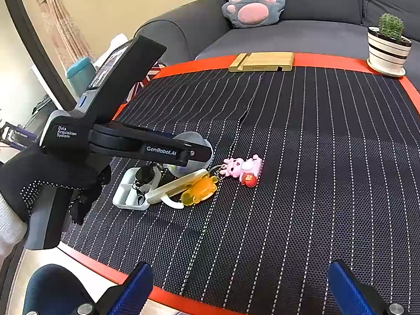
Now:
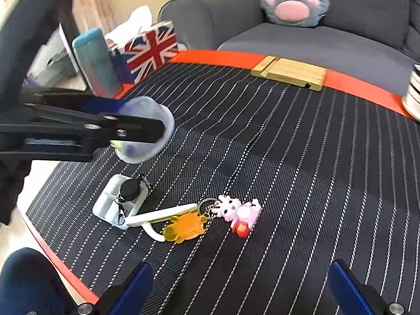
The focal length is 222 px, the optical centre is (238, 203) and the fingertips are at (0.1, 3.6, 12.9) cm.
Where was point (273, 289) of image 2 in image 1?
[288, 223]
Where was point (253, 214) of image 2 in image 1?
[257, 165]
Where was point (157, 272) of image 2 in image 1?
[181, 234]
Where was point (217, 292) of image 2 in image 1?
[239, 237]
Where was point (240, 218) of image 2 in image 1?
[245, 171]
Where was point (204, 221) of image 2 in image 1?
[215, 181]
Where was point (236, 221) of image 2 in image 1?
[243, 174]
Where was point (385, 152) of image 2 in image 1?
[360, 105]
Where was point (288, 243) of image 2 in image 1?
[292, 183]
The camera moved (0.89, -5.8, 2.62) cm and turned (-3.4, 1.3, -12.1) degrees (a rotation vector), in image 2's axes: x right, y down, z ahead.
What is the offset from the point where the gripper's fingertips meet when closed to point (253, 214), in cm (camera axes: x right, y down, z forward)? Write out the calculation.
Same point in image 1: (257, 165)
Lens distortion: small
With the camera's turn undone = (257, 165) rotated by (3.4, -1.3, 12.1) degrees = (261, 156)
Shift in y = 156 − 214 = -58 px
Pixels from centre = 156 − 203 = -47 px
Depth = (focal length × move down − pixels from centre × move ahead) / shift = (222 × (-5.8) − (-47) × 2.62) / (-58) = (-1287.6 − (-123.14)) / (-58) = -1164.46 / (-58) = 20.1 cm
Right of the camera = (x − centre x) × depth / focal length = (253 − 238) × 20.1 / 222 = 1.4 cm
Down from the camera = (y − centre y) × depth / focal length = (214 − 203) × 20.1 / 222 = 1.0 cm
From the fingertips = (right, down, depth) − fingertips = (1.4, 1.0, 20.1) − (0.1, 3.6, 12.9) = (1.3, -2.6, 7.2) cm
Would closing now pinch that exact spot? no
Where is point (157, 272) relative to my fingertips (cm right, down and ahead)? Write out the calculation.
Same point in image 1: (181, 234)
Lens distortion: too large to triangulate
Depth by eye ≈ 18.8 cm
Right of the camera ≈ -7.5 cm
Down from the camera ≈ 6.4 cm
From the fingertips = (right, down, depth) − fingertips = (-7.5, 6.4, 18.8) − (0.1, 3.6, 12.9) = (-7.6, 2.8, 5.9) cm
Would closing now pinch that exact spot? no
